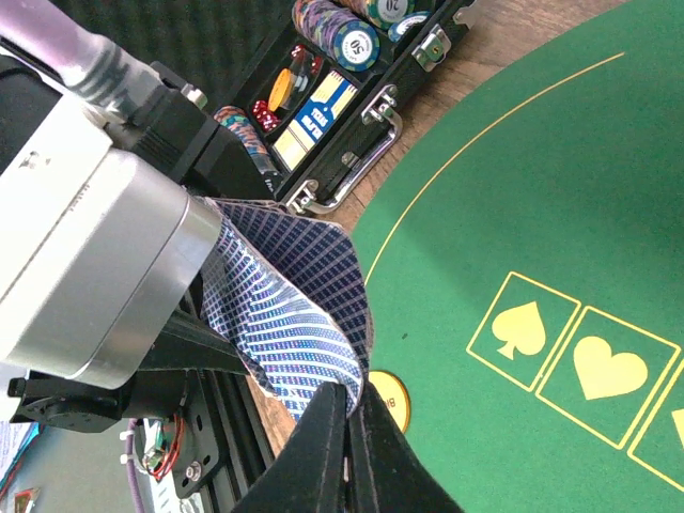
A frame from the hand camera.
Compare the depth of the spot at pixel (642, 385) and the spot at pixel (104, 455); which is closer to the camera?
the spot at pixel (642, 385)
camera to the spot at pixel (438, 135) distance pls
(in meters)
approximately 0.316 m
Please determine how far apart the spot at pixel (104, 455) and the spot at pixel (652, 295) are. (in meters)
approximately 0.568 m
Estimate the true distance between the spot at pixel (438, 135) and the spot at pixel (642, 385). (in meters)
approximately 0.206 m
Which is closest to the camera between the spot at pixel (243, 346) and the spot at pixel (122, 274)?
the spot at pixel (122, 274)
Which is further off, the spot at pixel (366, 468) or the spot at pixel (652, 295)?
the spot at pixel (652, 295)
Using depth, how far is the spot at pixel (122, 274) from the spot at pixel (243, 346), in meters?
approximately 0.075 m
